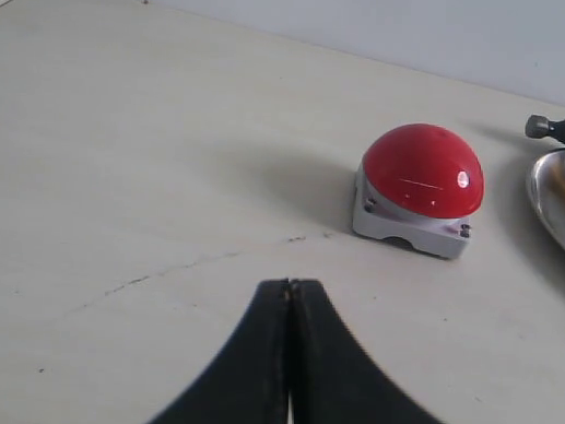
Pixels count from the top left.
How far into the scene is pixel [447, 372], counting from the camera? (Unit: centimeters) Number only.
32.8
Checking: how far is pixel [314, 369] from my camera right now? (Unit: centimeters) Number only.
8.2
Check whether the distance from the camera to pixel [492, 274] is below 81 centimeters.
yes
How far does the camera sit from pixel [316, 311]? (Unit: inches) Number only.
3.9
